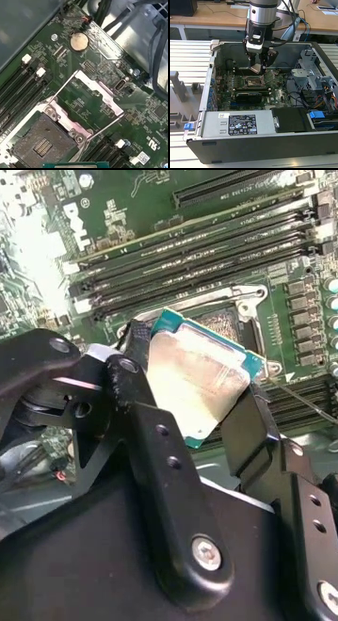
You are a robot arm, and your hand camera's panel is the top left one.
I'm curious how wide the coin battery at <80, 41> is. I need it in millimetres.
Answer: 20 millimetres
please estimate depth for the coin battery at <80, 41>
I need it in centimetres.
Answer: 25.1 centimetres
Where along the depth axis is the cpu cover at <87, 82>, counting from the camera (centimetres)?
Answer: 25.8 centimetres
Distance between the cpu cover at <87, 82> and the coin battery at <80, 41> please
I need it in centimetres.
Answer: 4.6 centimetres
